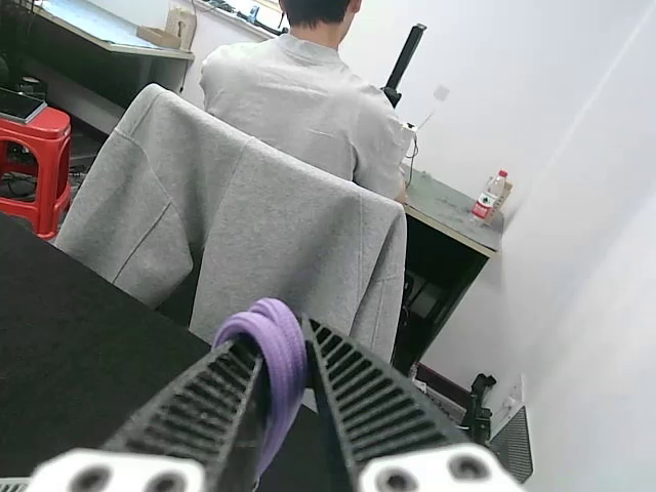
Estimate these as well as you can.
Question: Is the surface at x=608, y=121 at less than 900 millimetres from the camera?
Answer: nope

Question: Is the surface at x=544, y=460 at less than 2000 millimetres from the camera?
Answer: yep

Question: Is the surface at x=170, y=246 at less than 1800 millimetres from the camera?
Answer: yep

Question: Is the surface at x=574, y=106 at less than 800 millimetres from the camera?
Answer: nope

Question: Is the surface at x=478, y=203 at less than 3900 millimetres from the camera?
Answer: yep

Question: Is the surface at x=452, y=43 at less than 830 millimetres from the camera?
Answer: nope

